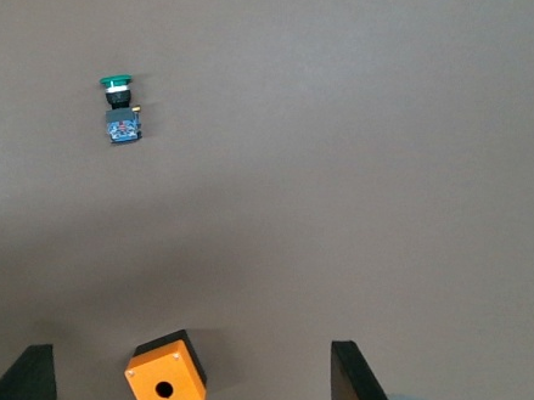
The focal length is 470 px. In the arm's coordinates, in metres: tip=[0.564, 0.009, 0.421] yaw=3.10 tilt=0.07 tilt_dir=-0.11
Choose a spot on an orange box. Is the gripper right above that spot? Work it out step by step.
Orange box: pixel (163, 376)
Spot straight below the gripper: (236, 189)
Gap right in the image: about -0.085 m
Gap up in the image: about -0.217 m
Image right, in the arm's axes = (cos(yaw), sin(yaw)) = (cos(3.10), sin(3.10)) = (-0.999, 0.042)
Image up, in the arm's axes = (-sin(yaw), cos(yaw)) = (-0.042, -0.999)
Move = gap right * image right + gap up * image up = -0.085 * (-0.999, 0.042) + (-0.217) * (-0.042, -0.999) = (0.094, 0.213) m
New position = tip + move = (0.564, 0.009) + (0.094, 0.213) = (0.658, 0.222) m
Distance to move = sqrt(0.094^2 + 0.213^2) = 0.233 m
Lined up (within 0.02 m)? 0.233 >= 0.02, so no
